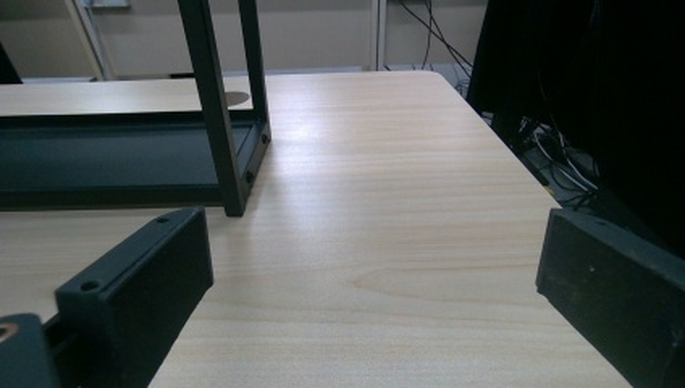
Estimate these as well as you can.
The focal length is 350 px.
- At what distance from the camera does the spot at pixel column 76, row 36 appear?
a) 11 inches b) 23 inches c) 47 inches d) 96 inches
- c)
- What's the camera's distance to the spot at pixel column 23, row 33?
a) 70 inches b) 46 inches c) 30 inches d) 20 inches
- b)
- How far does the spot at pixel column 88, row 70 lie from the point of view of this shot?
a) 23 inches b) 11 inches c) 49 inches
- c)
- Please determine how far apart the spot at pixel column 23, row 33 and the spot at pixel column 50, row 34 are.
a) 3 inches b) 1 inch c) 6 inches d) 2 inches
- a)
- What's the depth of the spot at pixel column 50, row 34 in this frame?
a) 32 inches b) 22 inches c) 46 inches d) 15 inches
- c)
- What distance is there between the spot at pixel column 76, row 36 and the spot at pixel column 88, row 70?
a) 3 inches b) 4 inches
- b)
